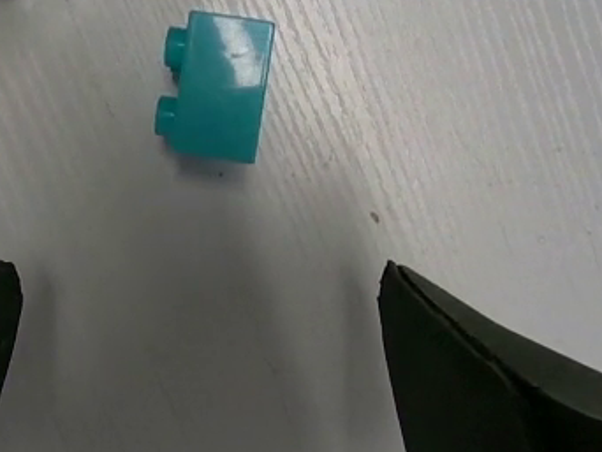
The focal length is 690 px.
Q1. How far does the camera sit from the small cyan brick? A rough figure will do. Tell me briefly.
A1. The depth is 0.15 m.

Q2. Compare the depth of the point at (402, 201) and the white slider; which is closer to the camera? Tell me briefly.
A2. I don't see any white slider in this image.

